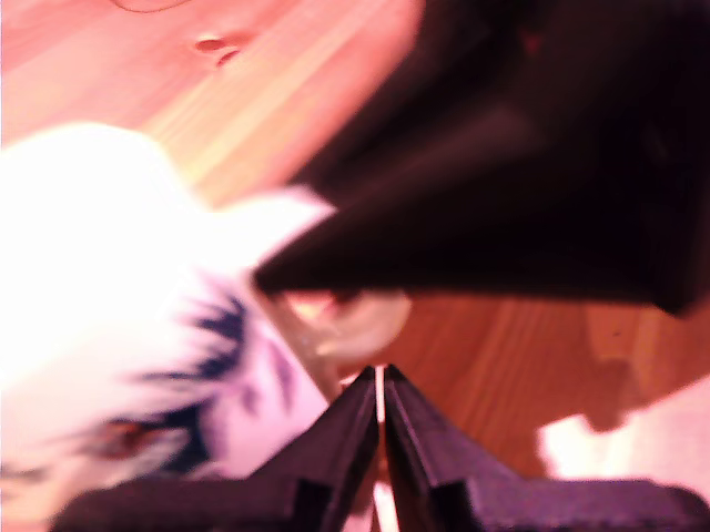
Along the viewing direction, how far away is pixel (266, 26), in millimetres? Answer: 298 millimetres
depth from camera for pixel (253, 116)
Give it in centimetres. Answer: 25.1 centimetres
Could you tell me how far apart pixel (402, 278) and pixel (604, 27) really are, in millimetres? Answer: 54 millimetres
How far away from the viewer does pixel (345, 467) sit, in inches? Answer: 3.3 inches
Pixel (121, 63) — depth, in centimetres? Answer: 27.4 centimetres
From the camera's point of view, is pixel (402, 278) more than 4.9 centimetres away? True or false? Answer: True
